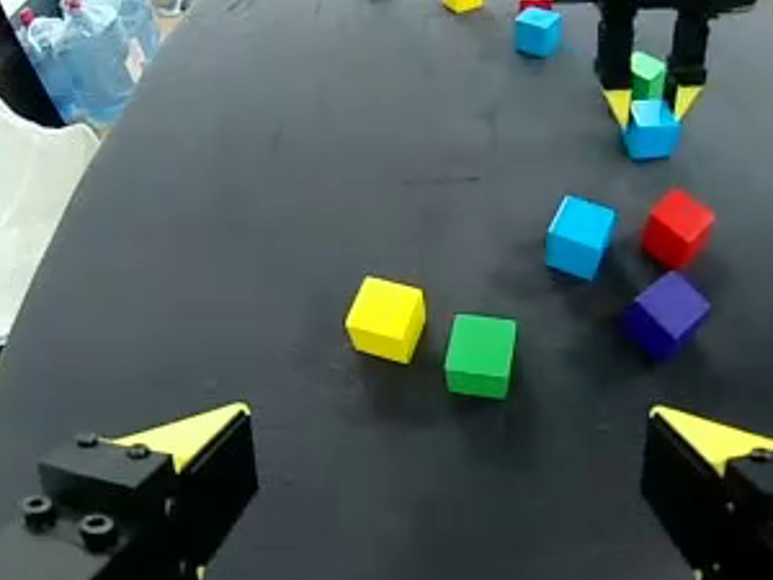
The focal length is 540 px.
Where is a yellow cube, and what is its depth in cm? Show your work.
Location: (385, 320)
Endpoints: (351, 309), (421, 329)
Size in pixels = √((421 − 351)² + (329 − 309)²) = 73 px
True size ≈ 3.6 cm
Depth = focal length × true size ÷ size in pixels = 540 × 3.6 ÷ 73 = 26.6 cm
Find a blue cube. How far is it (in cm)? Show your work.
Location: (581, 233)
Endpoints: (564, 272), (591, 202)
Size in pixels = √((591 − 564)² + (272 − 202)²) = 75 px
True size ≈ 4.2 cm
Depth = focal length × true size ÷ size in pixels = 540 × 4.2 ÷ 75 = 30.2 cm
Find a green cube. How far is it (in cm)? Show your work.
Location: (483, 341)
Endpoints: (474, 396), (485, 317)
Size in pixels = √((485 − 474)² + (396 − 317)²) = 80 px
True size ≈ 3.9 cm
Depth = focal length × true size ÷ size in pixels = 540 × 3.9 ÷ 80 = 26.3 cm
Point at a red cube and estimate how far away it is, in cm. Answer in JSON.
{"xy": [676, 225], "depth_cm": 28.6}
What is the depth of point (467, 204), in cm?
34.5
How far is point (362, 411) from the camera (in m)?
0.260
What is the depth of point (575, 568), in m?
0.202
